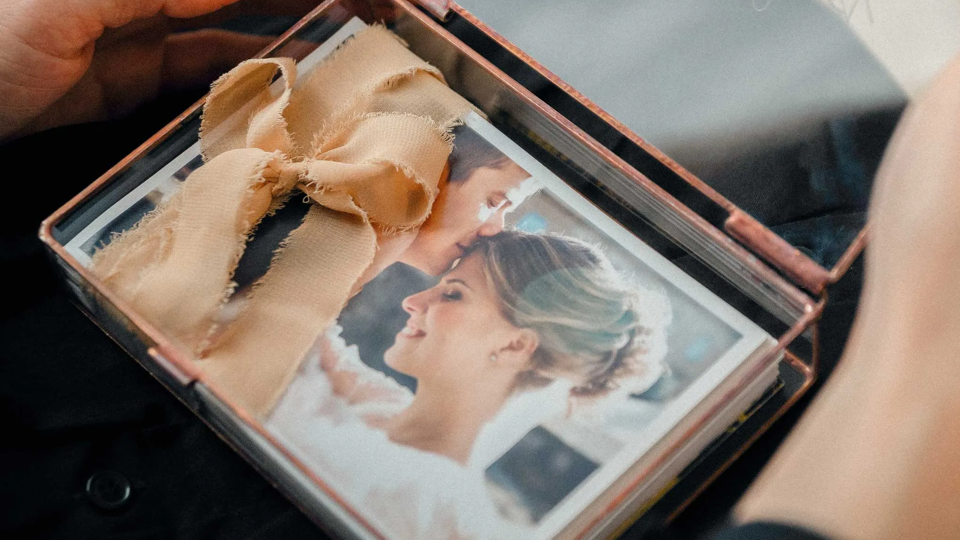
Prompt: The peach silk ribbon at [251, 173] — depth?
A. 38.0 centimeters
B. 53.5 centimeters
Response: A. 38.0 centimeters

